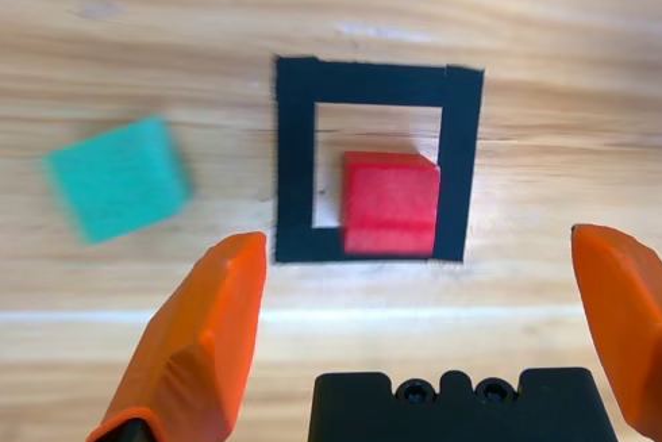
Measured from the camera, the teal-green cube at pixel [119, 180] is 21 centimetres away.
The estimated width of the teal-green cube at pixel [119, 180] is 5 centimetres.
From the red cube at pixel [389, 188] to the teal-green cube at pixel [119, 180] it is 11 centimetres.
